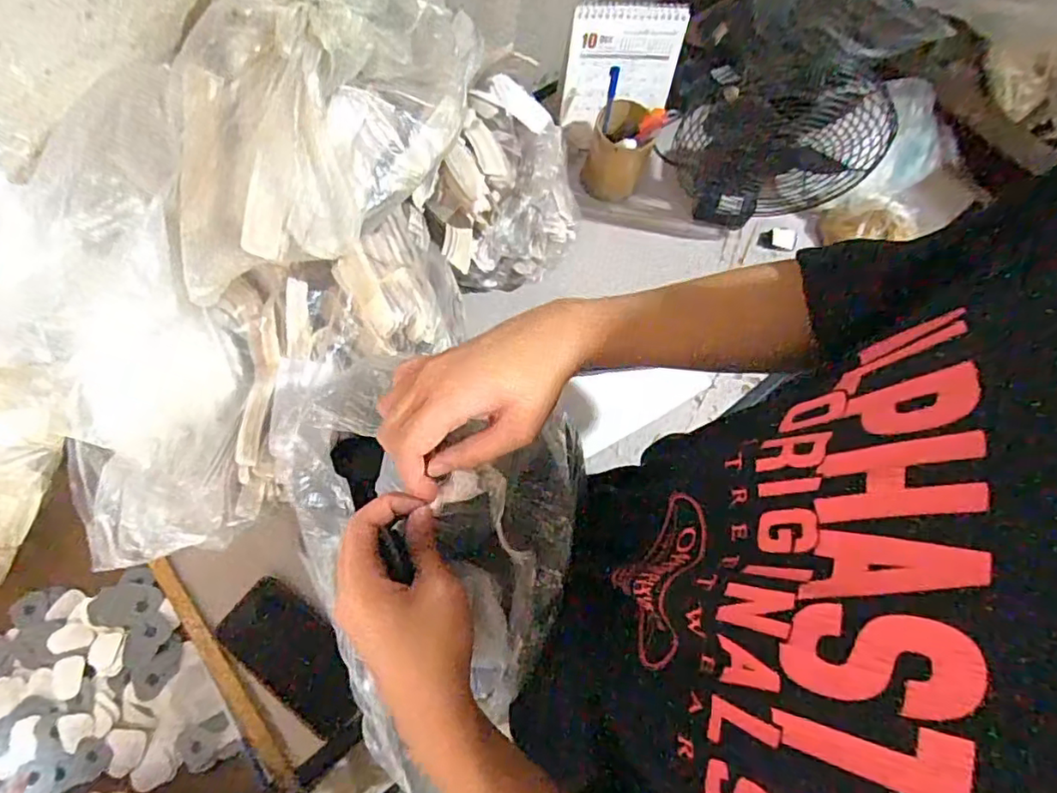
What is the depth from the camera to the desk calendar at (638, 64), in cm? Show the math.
Edges: (564, 65), (676, 65)
True size across the view ≈ 14.5 cm
Apparent size = 676 - 564 = 112 px
Focal length ≈ 590 px
Depth = focal length * true size / apparent size = 590 * 14.5 / 112 = 76.4 cm
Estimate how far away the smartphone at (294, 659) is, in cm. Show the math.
Edges: (241, 599), (357, 716)
True size across the view ≈ 16.8 cm
Apparent size = sqrt((357 - 241)^2 + (716 - 599)^2) = 165 px
Depth = focal length * true size / apparent size = 590 * 16.8 / 165 = 60.1 cm
